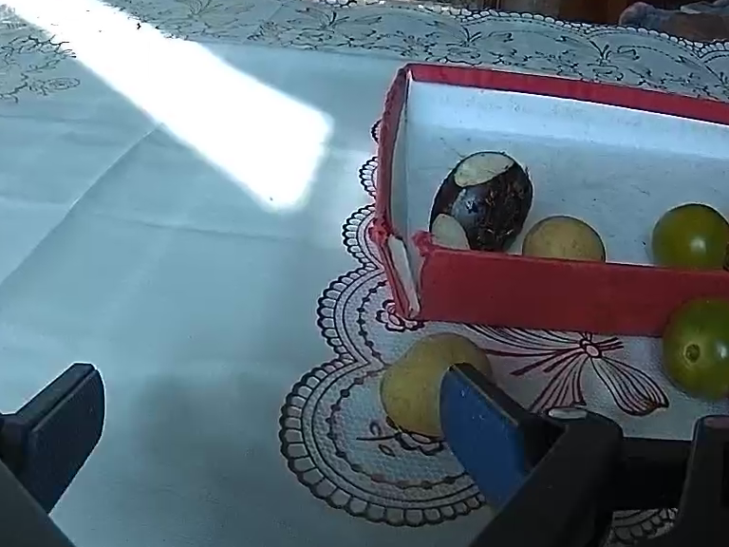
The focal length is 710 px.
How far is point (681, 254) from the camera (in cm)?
23.8
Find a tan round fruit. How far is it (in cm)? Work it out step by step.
Pixel: (418, 382)
Edge pixels: (395, 426), (463, 337)
Size in the image = sqrt((463 - 395)^2 + (426 - 337)^2) = 112 px
True size ≈ 3.1 cm
Distance = focal length * true size / size in the image = 710 * 3.1 / 112 = 19.7 cm
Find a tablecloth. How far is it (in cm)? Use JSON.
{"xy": [91, 220], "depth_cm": 28.6}
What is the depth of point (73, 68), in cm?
46.9
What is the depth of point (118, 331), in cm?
22.3
